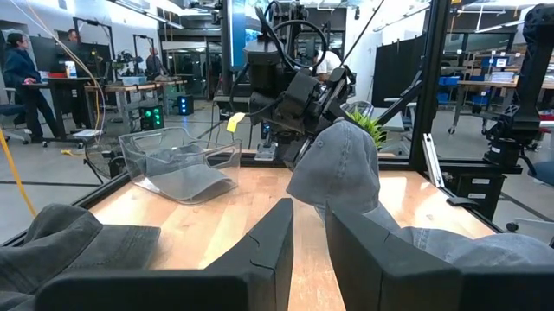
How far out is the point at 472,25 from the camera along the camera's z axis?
174.16 inches

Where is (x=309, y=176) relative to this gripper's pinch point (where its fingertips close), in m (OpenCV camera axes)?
(0.025, 0.003, 0.216)

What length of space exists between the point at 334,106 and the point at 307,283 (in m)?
0.265

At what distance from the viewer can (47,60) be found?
3.421 meters

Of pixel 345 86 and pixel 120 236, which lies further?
pixel 345 86

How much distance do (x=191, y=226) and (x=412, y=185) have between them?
512mm

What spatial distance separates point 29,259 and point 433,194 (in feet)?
2.283

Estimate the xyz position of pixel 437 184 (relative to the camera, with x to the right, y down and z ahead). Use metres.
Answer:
(0.382, 0.064, 0.673)

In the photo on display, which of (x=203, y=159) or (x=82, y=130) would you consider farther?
(x=82, y=130)

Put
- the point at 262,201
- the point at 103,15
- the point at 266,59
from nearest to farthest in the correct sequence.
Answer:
the point at 266,59 → the point at 262,201 → the point at 103,15

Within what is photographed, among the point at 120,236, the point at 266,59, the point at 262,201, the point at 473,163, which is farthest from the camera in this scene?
the point at 473,163

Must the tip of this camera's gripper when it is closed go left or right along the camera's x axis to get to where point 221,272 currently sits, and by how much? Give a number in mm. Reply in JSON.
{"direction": "left", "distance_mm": 18}

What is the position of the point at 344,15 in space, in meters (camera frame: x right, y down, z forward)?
(0.980, -2.155, 4.216)

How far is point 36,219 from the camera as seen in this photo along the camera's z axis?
0.382m

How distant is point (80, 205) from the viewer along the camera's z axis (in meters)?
0.510

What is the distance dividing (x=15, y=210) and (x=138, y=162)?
89.29 inches

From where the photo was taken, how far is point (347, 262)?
0.079m

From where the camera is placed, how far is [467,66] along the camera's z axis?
4364mm

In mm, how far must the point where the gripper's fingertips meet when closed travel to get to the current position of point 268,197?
486

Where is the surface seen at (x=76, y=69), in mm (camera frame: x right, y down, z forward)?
(-2558, -1119, 3497)

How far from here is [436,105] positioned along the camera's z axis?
72.2cm

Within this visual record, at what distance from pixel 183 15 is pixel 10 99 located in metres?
2.613

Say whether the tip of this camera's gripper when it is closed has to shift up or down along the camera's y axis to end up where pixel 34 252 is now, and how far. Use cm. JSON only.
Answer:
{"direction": "down", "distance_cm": 8.5}

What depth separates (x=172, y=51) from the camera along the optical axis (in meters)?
4.565

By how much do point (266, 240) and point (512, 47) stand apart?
19.008 feet

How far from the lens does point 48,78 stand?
329.5cm
